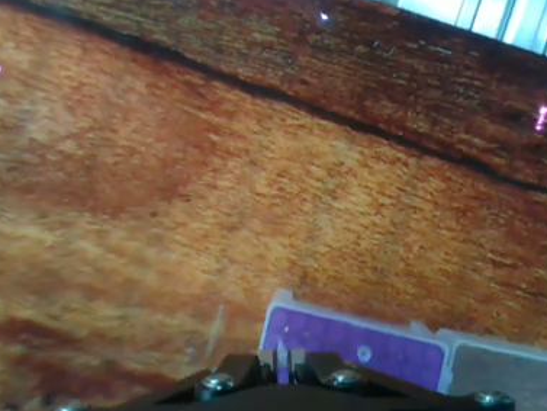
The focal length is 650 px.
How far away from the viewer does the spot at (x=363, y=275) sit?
Around 0.333 m.
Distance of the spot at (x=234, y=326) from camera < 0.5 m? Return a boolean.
True
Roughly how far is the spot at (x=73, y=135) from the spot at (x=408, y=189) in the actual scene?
Around 0.172 m.
